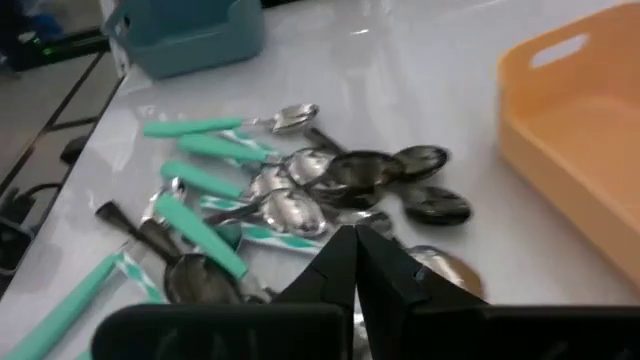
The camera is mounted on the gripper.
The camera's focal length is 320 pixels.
### If this photo were flipped upside down, would the thick teal-green handle at pixel (156, 129) appear below the teal handle at pixel (174, 211)?
yes

### Would a small leftward shift of the gripper, as seen by the wrist camera, take it away from or toward the teal handle at pixel (174, 211)?
toward

### Which answer, left or right, is the true side of the gripper where the thick teal-green handle at pixel (156, 129) sits in the camera view?
left

### Poking the orange rectangular tray at pixel (570, 98) so it moves away from the image's vertical centre line: right or left side?
left

### With a left-right mirroring error, which side of the gripper would the thick teal-green handle at pixel (156, 129) show up on in the camera image, right or left?
right

### If the image were cropped to keep only x < width / 2, would the part of the orange rectangular tray at pixel (570, 98) be cut out?
yes

